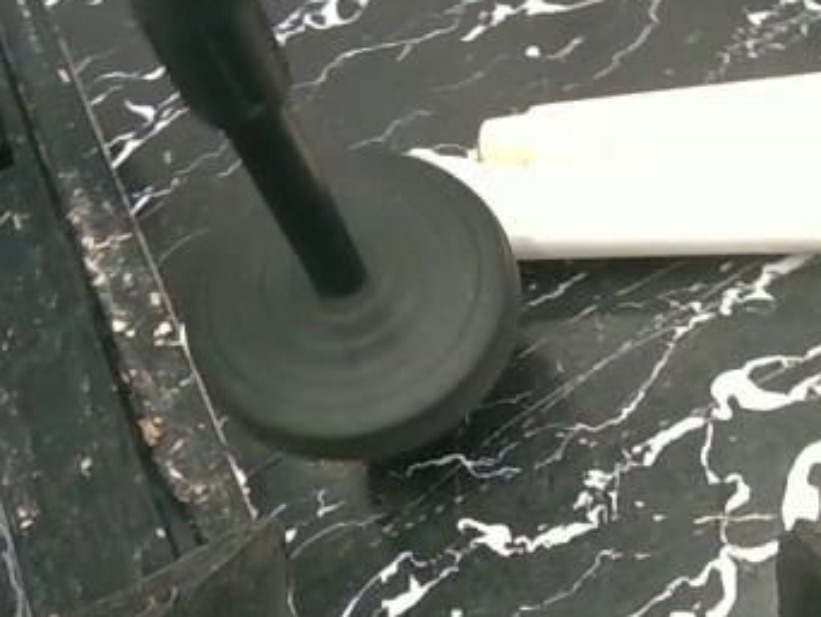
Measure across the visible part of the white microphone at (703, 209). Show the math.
Physical span ≈ 3.2 cm
Edges: (703, 253), (704, 164)
Apparent span = sqrt((704 - 703)^2 + (253 - 164)^2) = 89 px
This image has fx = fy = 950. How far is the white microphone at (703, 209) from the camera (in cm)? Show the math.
Distance = focal length * physical span / apparent span = 950 * 3.2 / 89 = 34.2 cm
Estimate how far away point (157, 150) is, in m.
0.451
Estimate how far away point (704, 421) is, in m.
0.333
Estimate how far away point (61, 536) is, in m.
0.383
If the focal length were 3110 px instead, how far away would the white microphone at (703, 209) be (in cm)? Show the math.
Distance = focal length * physical span / apparent span = 3110 * 3.2 / 89 = 111.8 cm
